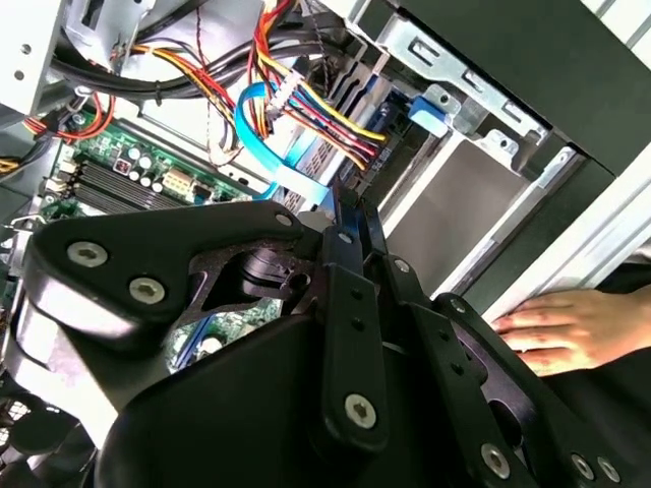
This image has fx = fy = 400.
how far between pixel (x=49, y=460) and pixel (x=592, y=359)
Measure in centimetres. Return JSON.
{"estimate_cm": 48.6}

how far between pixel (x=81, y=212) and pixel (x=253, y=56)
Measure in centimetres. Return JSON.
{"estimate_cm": 19.9}

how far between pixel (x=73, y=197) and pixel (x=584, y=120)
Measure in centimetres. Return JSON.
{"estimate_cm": 33.4}

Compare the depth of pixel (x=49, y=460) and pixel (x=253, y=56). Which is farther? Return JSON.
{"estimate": "pixel (x=49, y=460)"}

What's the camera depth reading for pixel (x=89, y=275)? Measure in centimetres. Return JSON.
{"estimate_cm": 6.6}

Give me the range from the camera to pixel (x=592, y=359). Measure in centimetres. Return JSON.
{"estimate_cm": 39.6}

